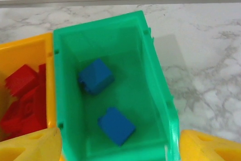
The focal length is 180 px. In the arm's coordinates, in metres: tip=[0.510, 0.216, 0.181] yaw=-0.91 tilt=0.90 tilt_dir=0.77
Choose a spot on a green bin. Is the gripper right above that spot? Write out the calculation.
Green bin: at (156, 76)
Going straight down, the gripper lands at: (134, 148)
Offset right in the picture ≈ 0.028 m
Offset up in the picture ≈ 0.070 m
Picture right, in the arm's axes = (cos(yaw), sin(yaw)) = (cos(-0.91), sin(-0.91)) = (0.614, -0.790)
Picture up, in the arm's axes = (-sin(yaw), cos(yaw)) = (0.790, 0.614)
Move = offset right × picture right + offset up × picture up = 0.028 × (0.614, -0.790) + 0.070 × (0.790, 0.614) = (0.072, 0.021) m
Target = tip + move = (0.510, 0.216) + (0.072, 0.021) = (0.582, 0.237) m
Length of the move = √(0.072² + 0.021²) = 0.075 m
Lined up (within 0.02 m)? 0.075 ≥ 0.02, so no
